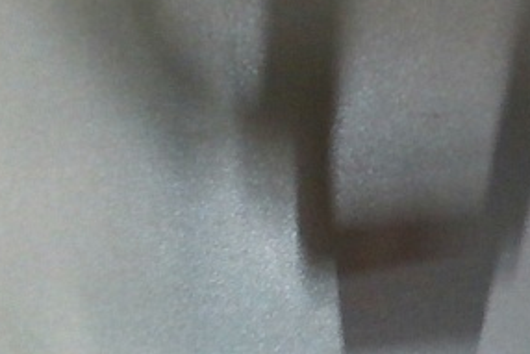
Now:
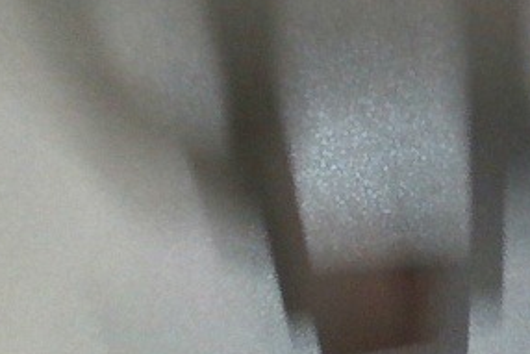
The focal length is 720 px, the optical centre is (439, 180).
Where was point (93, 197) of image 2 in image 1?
out of view
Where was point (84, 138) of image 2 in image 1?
out of view
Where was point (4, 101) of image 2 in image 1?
out of view
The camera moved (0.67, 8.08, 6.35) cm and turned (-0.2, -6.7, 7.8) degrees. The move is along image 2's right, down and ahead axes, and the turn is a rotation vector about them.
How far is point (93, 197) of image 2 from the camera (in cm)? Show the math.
In image 1: out of view, so can't triangulate
Depth ≈ 14.5 cm
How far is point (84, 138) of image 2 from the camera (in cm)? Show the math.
In image 1: out of view, so can't triangulate
Depth ≈ 13.7 cm
